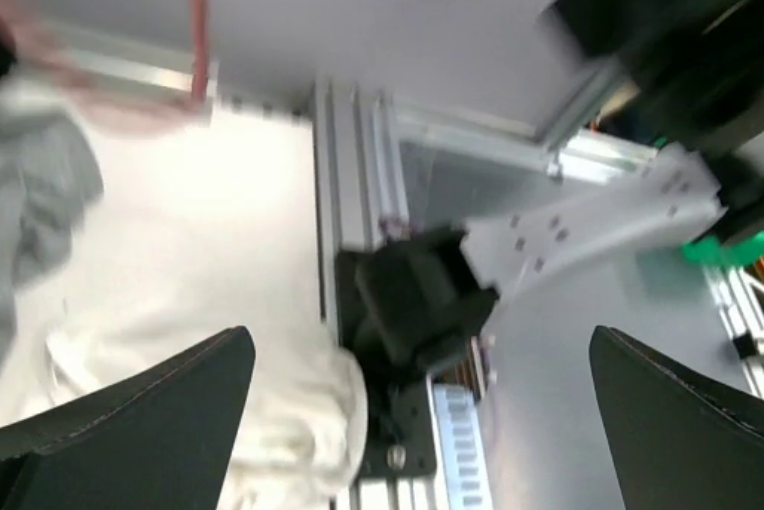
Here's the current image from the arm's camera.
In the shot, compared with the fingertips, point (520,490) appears lower.
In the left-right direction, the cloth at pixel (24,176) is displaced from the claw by 290 mm to the left.
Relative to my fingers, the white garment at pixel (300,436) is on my left.
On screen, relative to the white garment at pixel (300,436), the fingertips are higher.
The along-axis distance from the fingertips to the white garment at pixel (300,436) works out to 80 mm.
